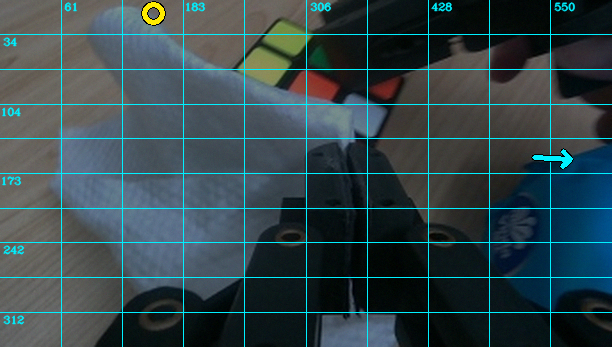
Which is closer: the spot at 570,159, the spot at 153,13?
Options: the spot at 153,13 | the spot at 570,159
the spot at 570,159

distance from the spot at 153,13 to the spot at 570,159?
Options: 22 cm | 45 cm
22 cm

